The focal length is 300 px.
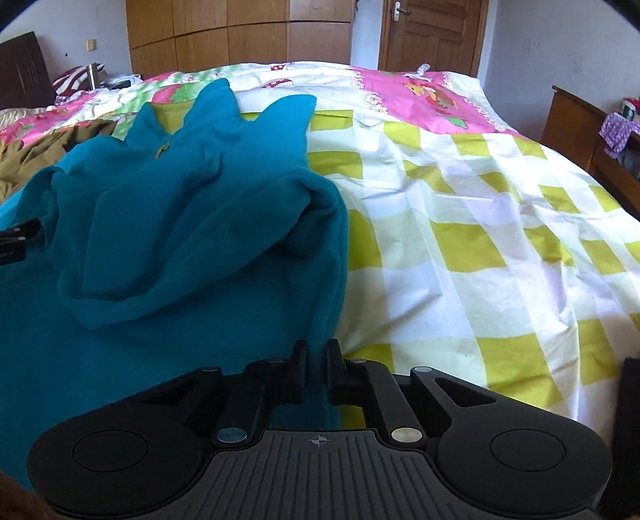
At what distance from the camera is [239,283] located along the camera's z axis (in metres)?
0.156

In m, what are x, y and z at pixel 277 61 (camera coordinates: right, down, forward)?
(-0.303, -1.473, 1.638)

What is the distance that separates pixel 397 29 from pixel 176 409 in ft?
9.038

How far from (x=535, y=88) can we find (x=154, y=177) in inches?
90.24

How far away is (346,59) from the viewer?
164.1 centimetres

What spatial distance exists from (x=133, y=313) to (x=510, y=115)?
2544 mm

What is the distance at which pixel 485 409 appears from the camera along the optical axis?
0.199ft

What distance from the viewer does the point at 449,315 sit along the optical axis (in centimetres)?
16.6

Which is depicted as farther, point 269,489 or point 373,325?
point 373,325

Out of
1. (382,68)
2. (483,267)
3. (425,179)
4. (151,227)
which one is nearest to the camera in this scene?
(151,227)

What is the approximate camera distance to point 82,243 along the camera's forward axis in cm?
16.4

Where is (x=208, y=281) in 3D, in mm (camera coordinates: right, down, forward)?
(-59, 2, 148)

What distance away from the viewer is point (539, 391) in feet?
0.435

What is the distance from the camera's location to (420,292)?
0.583 feet

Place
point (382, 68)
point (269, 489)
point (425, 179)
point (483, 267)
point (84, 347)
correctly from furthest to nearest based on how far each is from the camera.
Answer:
point (382, 68)
point (425, 179)
point (483, 267)
point (84, 347)
point (269, 489)

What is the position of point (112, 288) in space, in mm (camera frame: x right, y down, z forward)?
(-122, 6, 143)

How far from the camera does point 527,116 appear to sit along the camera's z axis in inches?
59.15

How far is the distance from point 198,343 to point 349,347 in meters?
0.077

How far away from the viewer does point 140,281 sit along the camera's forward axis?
15.0cm

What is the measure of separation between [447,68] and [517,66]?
2.247 ft

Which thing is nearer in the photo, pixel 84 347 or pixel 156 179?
pixel 84 347

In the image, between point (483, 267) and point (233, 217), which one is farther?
point (483, 267)

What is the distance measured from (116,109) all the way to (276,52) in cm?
154.8
